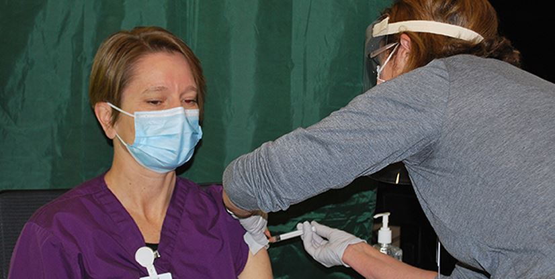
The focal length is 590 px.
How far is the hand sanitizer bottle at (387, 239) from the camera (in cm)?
171.5
